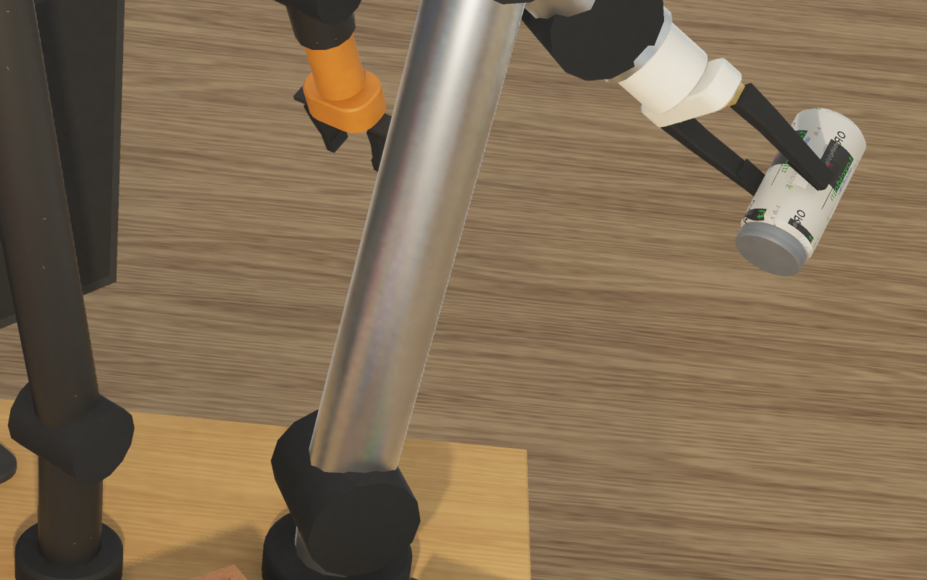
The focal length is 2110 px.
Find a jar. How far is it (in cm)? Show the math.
Location: (793, 201)
Opposite edges: (760, 268), (840, 114)
Size in the image = sqrt((840 - 760)^2 + (268 - 114)^2) = 174 px
True size: about 15.4 cm
Distance = focal length * true size / size in the image = 2110 * 15.4 / 174 = 186.7 cm
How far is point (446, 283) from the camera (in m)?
1.755
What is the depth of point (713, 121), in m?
4.356
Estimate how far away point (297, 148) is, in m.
4.063
